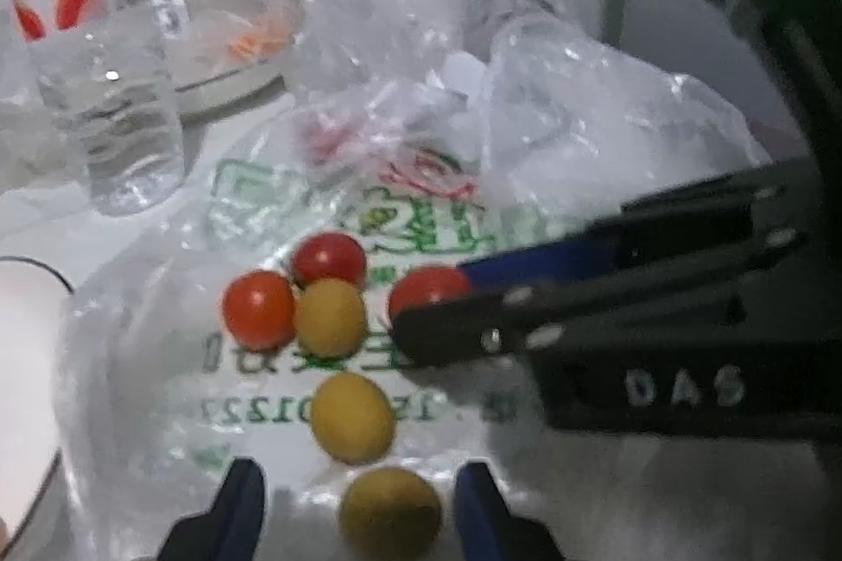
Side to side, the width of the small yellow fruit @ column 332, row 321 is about 24 mm.
